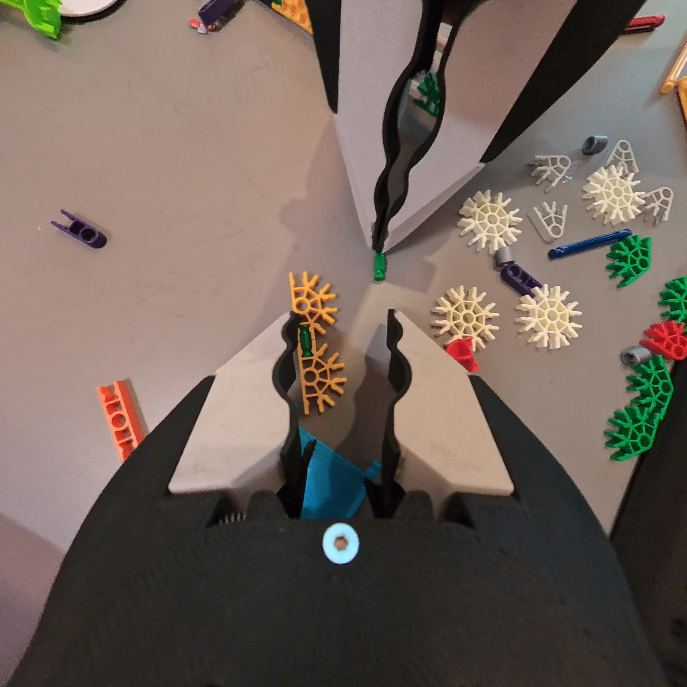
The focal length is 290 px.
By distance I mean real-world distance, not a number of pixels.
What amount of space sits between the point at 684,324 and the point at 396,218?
7.64 inches

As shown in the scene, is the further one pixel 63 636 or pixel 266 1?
pixel 266 1

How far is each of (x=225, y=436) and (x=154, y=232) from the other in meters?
0.140

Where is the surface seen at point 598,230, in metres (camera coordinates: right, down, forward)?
(0.163, -0.072, 0.184)

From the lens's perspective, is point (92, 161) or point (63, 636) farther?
point (92, 161)

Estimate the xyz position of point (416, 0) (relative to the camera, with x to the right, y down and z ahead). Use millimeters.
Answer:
(20, -95, 80)

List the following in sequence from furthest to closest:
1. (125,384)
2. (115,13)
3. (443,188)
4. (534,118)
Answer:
1. (115,13)
2. (125,384)
3. (443,188)
4. (534,118)

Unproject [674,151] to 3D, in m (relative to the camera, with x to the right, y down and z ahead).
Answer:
(0.227, -0.132, 0.197)

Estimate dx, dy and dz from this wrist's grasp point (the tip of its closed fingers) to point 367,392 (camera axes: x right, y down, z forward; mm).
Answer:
(13, 42, 6)

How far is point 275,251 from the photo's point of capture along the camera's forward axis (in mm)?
162

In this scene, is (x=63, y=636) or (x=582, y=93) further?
(x=582, y=93)

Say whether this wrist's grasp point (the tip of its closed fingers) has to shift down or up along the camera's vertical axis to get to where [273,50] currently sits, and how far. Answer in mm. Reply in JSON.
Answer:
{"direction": "up", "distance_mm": 165}

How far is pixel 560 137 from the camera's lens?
190 mm

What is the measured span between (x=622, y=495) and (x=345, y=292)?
0.195 meters

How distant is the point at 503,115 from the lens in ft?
0.299

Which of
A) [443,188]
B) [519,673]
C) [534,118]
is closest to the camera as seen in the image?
[519,673]

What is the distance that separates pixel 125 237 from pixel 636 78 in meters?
0.351

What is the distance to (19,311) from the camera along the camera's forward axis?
0.475 feet

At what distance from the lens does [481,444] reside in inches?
2.77

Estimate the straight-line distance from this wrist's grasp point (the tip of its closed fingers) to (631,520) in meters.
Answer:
0.191

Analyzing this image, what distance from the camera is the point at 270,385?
88mm

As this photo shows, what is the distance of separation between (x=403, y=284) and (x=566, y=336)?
10.4cm

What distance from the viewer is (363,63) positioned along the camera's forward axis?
94mm

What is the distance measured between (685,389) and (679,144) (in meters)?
0.170

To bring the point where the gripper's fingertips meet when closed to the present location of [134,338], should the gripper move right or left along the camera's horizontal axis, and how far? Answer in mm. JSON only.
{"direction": "left", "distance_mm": 108}

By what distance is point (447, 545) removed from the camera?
0.160 ft

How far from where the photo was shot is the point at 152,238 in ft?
0.513
